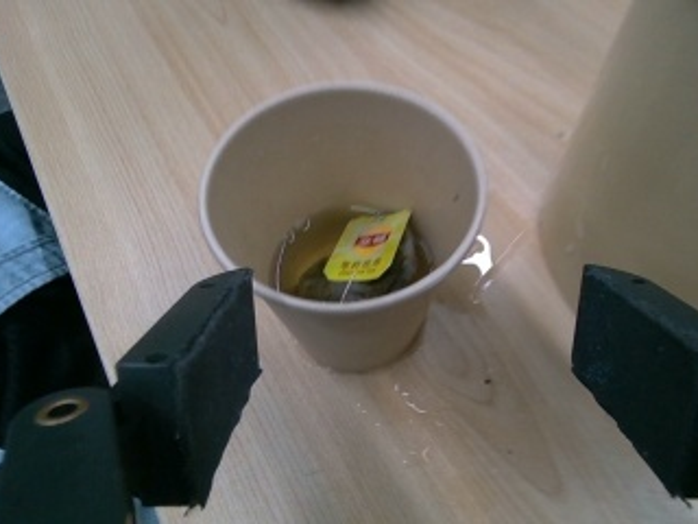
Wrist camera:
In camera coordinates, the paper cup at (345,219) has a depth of 17.9 cm.
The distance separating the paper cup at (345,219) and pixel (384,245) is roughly 2.5 cm.
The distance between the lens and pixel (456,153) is 13.4 cm.
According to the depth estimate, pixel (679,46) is 11.2 cm from the camera.
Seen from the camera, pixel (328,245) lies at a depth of 17.8 cm.
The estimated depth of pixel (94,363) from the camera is 25.6 cm.
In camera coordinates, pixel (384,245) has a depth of 16.0 cm.
